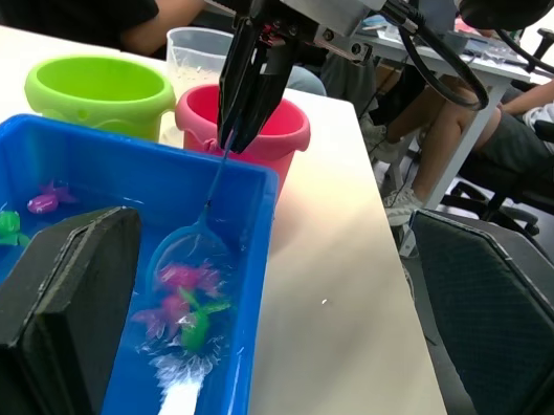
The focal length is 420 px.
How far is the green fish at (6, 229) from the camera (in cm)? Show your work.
True size ~ 2.3 cm
Edges: (6, 211), (6, 244)
Size in the image = 244 - 211 = 33 px
Distance = focal length * true size / size in the image = 420 * 2.3 / 33 = 29.3 cm
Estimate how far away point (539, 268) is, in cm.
6.6
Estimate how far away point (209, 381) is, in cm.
21.0
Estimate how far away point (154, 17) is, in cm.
88.5
